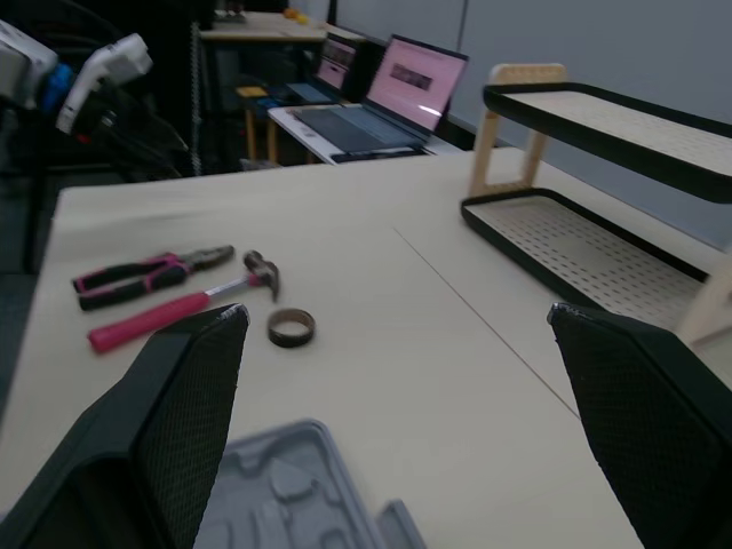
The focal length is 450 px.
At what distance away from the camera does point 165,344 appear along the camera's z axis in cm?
7.2

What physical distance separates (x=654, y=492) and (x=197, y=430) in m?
0.074

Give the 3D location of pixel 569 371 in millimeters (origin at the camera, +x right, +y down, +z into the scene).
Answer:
(44, 21, 98)

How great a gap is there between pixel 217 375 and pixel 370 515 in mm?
210

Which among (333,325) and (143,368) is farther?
(333,325)

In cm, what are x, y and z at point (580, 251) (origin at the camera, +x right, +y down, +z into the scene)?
(25.0, -2.9, 52.2)

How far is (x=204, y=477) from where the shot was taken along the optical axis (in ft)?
0.252

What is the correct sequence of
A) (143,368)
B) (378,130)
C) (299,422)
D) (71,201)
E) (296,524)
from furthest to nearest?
1. (378,130)
2. (71,201)
3. (299,422)
4. (296,524)
5. (143,368)

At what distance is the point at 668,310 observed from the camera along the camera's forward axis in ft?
1.439

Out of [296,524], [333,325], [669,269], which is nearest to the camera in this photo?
[296,524]

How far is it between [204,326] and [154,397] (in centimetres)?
2.0

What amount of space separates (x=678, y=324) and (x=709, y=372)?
0.426 m

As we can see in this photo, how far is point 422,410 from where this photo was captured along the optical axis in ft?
1.103

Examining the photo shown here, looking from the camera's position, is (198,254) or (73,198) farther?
(73,198)

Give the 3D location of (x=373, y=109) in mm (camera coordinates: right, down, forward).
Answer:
(19, -524, 1403)

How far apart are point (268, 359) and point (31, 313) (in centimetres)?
23.3

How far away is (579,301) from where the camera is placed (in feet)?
1.442

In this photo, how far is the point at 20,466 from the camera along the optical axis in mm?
282

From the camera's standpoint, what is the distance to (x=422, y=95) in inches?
48.49

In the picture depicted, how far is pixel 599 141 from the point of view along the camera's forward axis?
1.279ft

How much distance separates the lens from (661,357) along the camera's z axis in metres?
0.069

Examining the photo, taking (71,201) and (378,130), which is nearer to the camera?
(71,201)

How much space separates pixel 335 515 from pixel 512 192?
1.644ft
